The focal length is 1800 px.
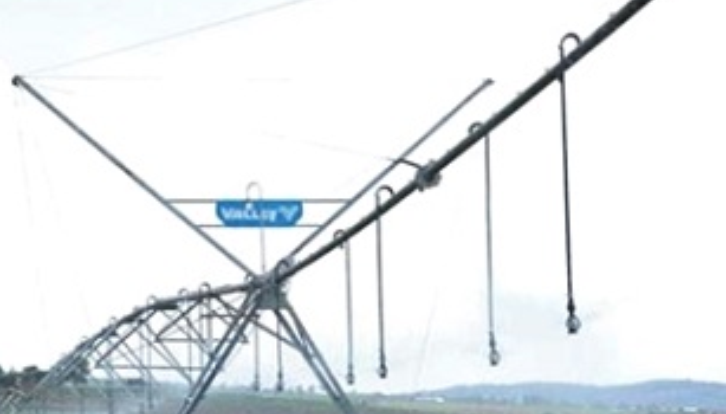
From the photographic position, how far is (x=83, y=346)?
106 ft

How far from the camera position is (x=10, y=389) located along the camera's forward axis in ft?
127

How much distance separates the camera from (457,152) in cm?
1717

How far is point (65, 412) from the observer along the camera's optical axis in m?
38.7

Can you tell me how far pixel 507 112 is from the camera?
16.1 m

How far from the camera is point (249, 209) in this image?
19.3m

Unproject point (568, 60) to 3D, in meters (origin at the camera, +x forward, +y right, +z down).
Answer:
(14.66, 1.64, -1.17)

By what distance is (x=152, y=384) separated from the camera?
109 ft

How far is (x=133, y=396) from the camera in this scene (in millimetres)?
36194

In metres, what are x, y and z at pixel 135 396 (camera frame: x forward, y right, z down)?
(36.14, -4.59, 3.83)

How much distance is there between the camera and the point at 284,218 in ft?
63.2

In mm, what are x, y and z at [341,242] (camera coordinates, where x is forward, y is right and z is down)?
(18981, -225, 374)
